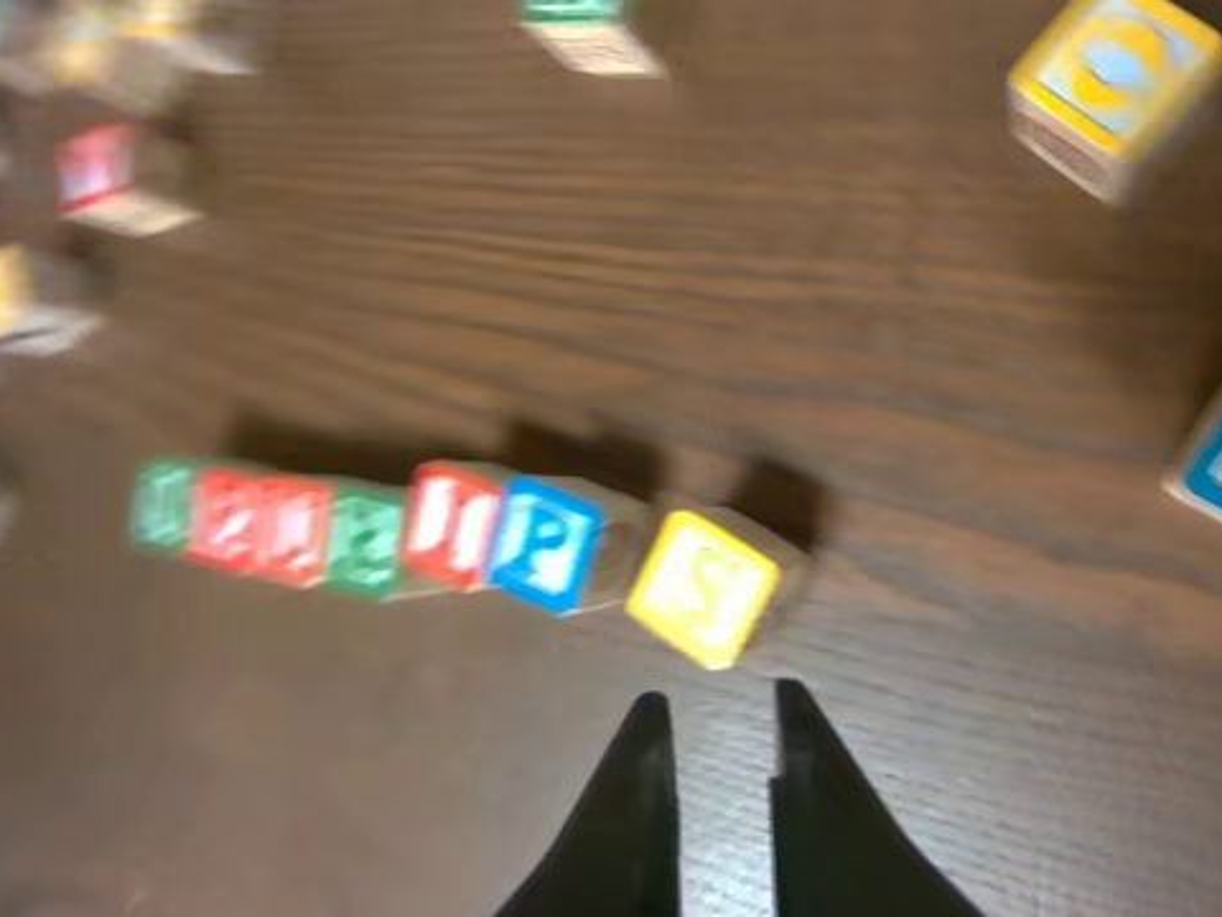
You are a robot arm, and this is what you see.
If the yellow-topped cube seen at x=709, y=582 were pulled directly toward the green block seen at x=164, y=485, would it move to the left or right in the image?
left
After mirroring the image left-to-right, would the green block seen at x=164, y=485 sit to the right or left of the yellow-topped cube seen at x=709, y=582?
right
